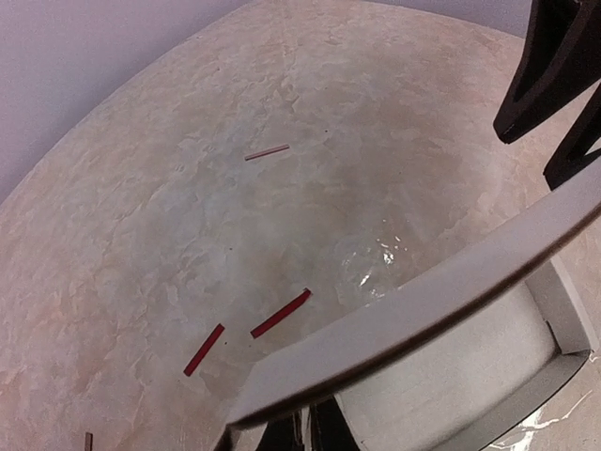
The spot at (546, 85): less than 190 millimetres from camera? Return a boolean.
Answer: True
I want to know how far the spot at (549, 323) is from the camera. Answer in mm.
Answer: About 142 millimetres from the camera.
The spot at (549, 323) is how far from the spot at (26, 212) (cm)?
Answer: My estimate is 44.4 centimetres.
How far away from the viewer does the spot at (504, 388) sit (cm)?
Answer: That's 13.2 centimetres.
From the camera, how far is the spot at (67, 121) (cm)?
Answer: Looks like 34.5 centimetres.
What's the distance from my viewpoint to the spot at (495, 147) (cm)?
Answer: 23.2 centimetres or so.
